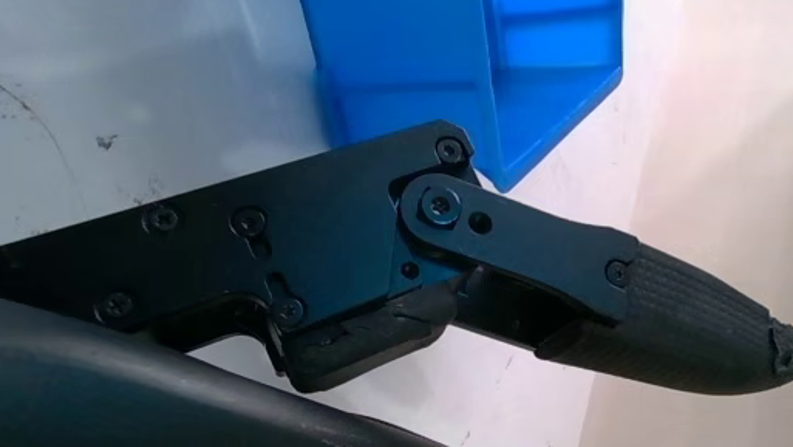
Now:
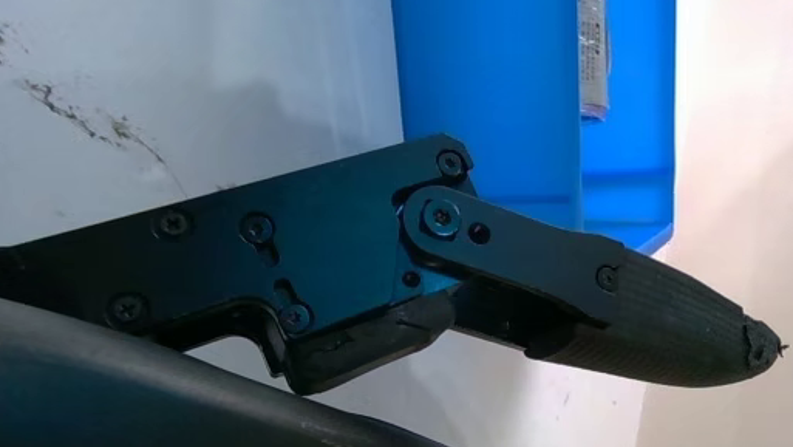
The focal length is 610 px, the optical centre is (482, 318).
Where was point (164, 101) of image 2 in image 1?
[30, 45]
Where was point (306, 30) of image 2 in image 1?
out of view
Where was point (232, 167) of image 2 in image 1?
[117, 118]
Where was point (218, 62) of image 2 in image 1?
[97, 6]
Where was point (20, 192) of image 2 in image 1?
out of view
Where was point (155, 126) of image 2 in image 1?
[19, 71]
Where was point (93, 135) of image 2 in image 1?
out of view
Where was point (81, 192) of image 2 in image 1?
out of view
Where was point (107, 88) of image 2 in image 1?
out of view
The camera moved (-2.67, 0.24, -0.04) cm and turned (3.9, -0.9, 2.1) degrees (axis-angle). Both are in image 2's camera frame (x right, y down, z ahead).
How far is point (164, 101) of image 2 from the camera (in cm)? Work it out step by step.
Match in image 1: (30, 45)
Lens distortion: small
Corrected for the turn = (30, 45) rotated by (-3.9, 0.9, -2.1) degrees = (48, 112)
Parallax in x = 48 - 164 = -116 px
Pixels from centre = 48 - 482 = -434 px
Depth = (focal length · move right - pixels from centre · move ahead) / parallax = (610 · (-2.67) - (-434) · (-0.04)) / (-116) = (-1628.7 - 17.36) / (-116) = -1646.06 / (-116) = 14.2 cm
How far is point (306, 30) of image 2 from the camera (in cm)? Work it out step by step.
Match in image 1: out of view, so can't triangulate
Estimated depth ≈ 17.8 cm
